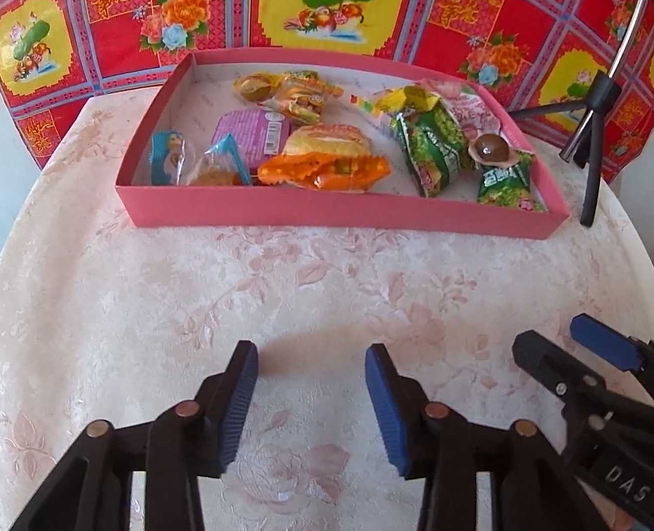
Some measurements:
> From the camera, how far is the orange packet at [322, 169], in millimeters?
118
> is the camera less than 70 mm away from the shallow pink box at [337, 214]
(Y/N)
N
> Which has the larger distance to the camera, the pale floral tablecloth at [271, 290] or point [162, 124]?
point [162, 124]
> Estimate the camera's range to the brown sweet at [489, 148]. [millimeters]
174
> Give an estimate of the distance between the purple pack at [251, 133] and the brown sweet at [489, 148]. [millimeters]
151
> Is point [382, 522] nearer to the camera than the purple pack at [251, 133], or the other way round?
point [382, 522]
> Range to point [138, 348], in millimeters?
115
